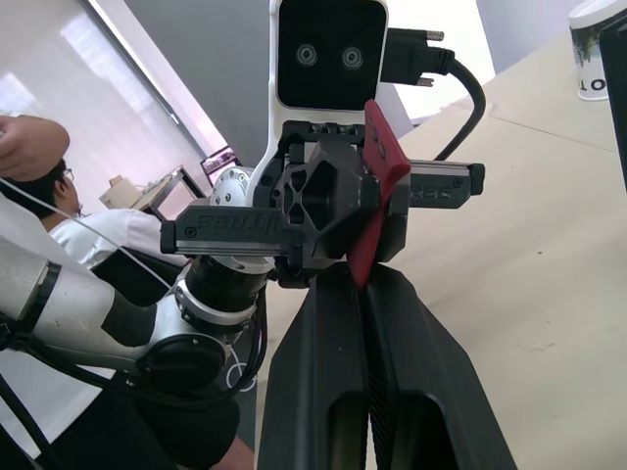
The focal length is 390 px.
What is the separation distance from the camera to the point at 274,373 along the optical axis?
0.068m

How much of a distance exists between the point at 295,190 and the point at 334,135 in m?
0.058

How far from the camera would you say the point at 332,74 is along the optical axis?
5.91 inches

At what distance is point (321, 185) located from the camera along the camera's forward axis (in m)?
0.092

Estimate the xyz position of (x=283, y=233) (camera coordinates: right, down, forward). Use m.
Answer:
(-0.011, -0.001, 0.132)

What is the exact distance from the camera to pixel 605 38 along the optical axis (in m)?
0.143

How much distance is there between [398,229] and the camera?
0.078m

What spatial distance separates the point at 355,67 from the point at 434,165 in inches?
1.96

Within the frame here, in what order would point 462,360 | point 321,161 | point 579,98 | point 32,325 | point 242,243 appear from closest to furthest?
point 462,360 < point 321,161 < point 242,243 < point 32,325 < point 579,98

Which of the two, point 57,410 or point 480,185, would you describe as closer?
point 480,185

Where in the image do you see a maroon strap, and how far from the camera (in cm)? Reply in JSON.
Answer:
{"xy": [385, 150], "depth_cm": 7.6}

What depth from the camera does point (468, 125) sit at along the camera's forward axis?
20.6 cm

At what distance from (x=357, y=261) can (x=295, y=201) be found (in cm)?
2.9

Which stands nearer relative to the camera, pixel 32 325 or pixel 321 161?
pixel 321 161

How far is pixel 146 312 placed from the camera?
1.015 ft

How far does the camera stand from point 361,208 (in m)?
0.073

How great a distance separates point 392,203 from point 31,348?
29.1 cm

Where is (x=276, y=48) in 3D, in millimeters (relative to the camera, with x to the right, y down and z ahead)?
(-14, -71, 144)
